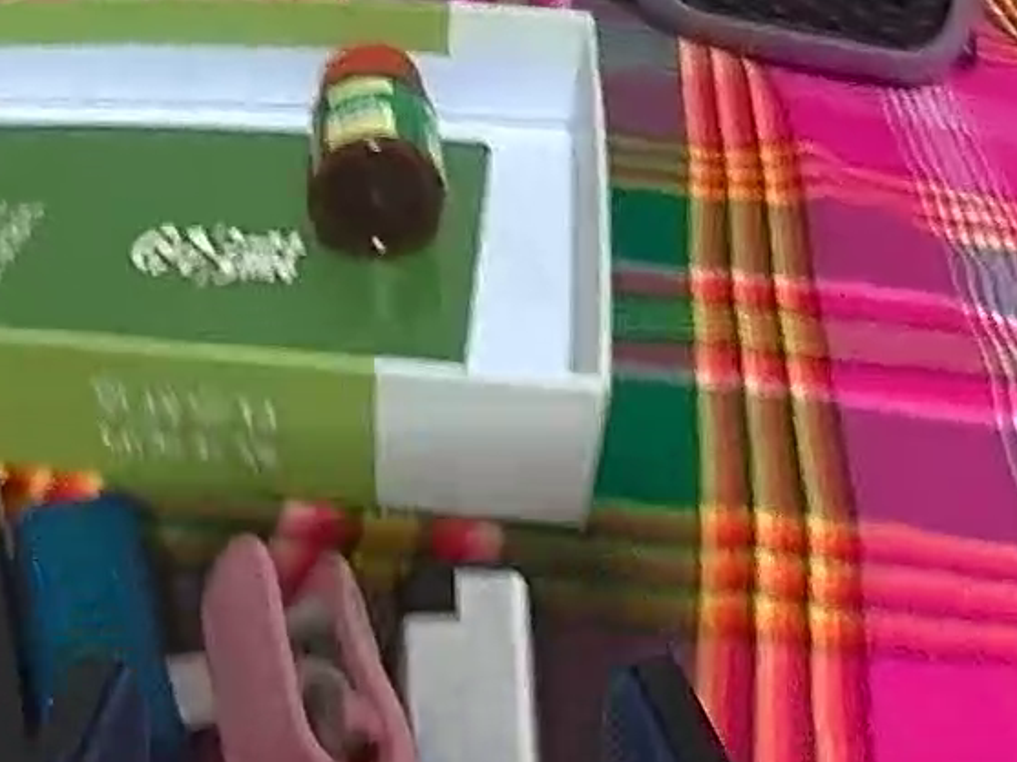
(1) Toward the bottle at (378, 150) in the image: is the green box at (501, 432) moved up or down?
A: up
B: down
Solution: A: up
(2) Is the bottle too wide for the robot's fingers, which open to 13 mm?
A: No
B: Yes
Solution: B: Yes
